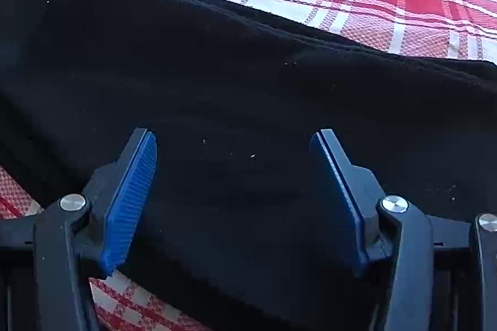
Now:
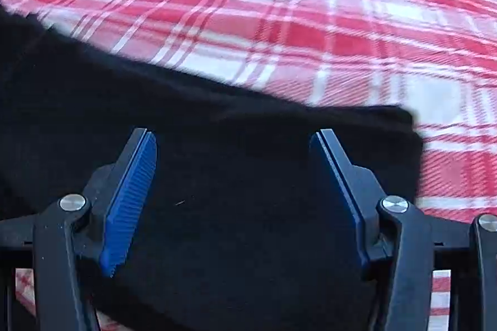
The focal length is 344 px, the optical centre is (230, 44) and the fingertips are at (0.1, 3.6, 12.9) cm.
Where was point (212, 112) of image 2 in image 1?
[285, 53]
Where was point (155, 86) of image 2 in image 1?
[219, 22]
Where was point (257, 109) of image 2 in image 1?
[337, 52]
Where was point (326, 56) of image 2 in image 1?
[398, 10]
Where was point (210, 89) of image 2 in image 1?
[282, 28]
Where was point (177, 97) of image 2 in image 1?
[245, 35]
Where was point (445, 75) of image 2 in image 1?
out of view
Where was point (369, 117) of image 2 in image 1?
[461, 72]
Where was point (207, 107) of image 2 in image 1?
[286, 46]
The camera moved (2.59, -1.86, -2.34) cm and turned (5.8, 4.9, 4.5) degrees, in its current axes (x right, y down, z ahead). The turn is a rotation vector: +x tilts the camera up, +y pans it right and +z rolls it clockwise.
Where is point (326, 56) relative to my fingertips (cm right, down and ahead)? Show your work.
In image 1: (398, 10)
Lens distortion: too large to triangulate
Estimated depth ≈ 25.5 cm
Right of the camera ≈ 7.3 cm
Down from the camera ≈ 0.9 cm
Offset = (right, down, depth) - fingertips = (7.3, 0.9, 25.5) - (0.1, 3.6, 12.9) = (7.2, -2.7, 12.6) cm
Would the fingertips close on that exact spot? no
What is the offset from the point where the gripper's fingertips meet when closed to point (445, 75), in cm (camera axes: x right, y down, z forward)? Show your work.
In image 1: out of view, so can't triangulate
Estimated depth ≈ 21.3 cm
Right of the camera ≈ 15.5 cm
Down from the camera ≈ 2.2 cm
Offset = (right, down, depth) - fingertips = (15.5, 2.2, 21.3) - (0.1, 3.6, 12.9) = (15.4, -1.4, 8.4) cm
Would the fingertips close on that exact spot? no
